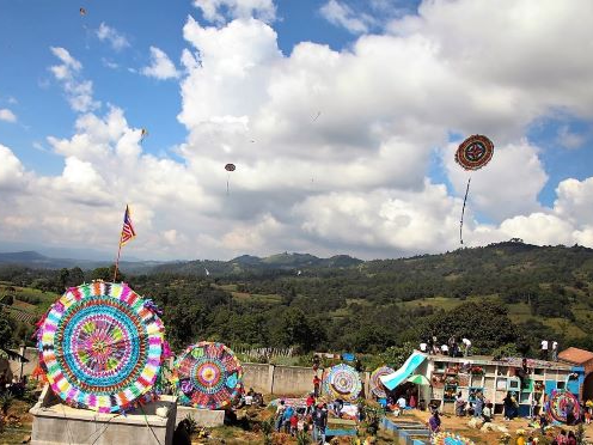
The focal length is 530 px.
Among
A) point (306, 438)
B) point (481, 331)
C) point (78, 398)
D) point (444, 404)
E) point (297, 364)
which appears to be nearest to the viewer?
point (78, 398)

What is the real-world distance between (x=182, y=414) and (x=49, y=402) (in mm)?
9787

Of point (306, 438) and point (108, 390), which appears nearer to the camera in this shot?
point (108, 390)

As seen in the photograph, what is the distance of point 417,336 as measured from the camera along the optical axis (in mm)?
78352

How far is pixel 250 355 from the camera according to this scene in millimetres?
45231

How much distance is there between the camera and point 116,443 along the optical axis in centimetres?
1299

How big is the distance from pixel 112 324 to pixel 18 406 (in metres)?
11.5

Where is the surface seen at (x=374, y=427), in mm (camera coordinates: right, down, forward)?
(3501, 9229, 23858)

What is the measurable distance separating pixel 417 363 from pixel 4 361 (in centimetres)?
2248

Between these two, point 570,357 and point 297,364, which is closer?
point 570,357

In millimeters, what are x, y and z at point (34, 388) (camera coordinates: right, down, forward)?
(-13304, 8394, 26012)

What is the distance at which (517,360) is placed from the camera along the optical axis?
3130cm

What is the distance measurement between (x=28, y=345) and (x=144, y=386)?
28.2 metres

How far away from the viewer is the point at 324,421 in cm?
2171

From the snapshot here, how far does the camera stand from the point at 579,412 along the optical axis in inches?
1091

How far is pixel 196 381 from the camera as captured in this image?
925 inches

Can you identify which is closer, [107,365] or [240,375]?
[107,365]

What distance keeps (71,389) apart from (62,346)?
1118 mm

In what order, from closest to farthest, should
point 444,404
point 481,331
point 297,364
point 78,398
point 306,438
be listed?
point 78,398
point 306,438
point 444,404
point 297,364
point 481,331

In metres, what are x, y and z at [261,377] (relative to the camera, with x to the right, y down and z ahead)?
(-2.27, 9.87, 33.43)

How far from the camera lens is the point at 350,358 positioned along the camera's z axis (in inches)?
1686

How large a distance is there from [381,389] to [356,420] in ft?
18.2

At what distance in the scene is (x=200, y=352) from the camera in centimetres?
2406
